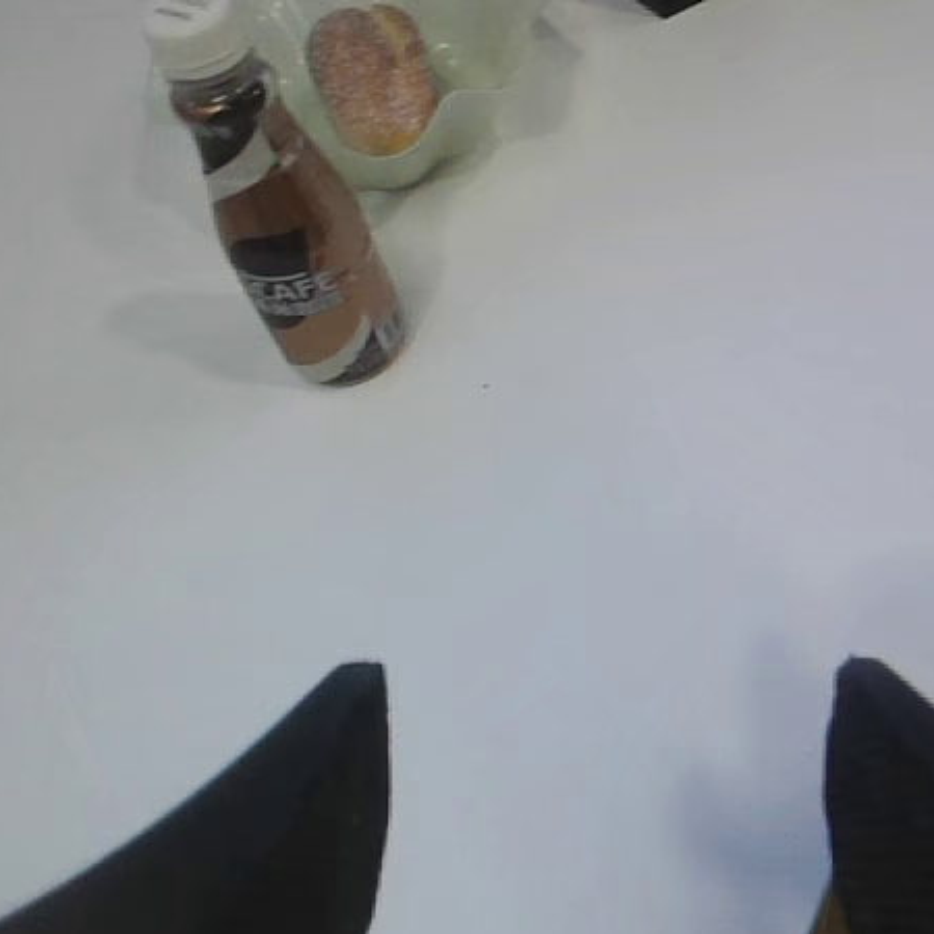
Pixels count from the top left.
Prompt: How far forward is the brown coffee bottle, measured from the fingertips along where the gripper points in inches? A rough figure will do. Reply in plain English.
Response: About 12 inches.

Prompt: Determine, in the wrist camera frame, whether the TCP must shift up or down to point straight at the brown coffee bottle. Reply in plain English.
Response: Go up to aim at the brown coffee bottle.

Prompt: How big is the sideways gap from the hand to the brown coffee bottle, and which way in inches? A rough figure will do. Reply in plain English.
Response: Close to 5 inches to the left.

